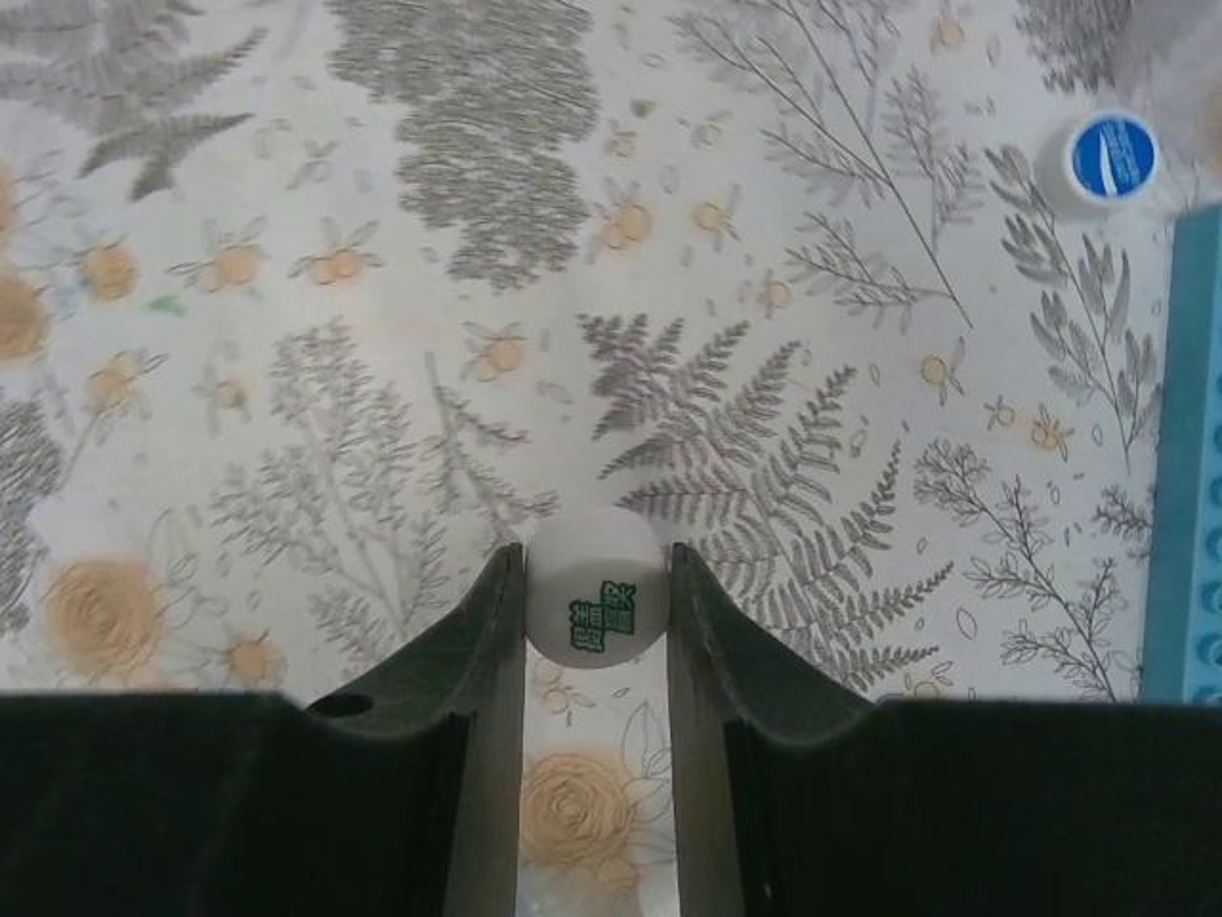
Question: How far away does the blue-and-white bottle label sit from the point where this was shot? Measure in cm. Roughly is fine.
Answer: 22 cm or so.

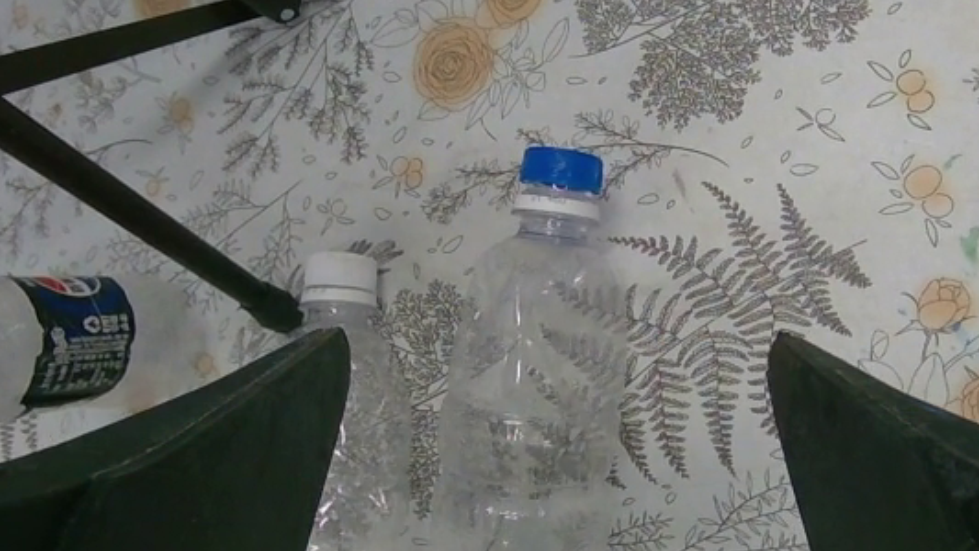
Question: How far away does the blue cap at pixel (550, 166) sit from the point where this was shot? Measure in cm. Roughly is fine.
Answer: 26 cm or so.

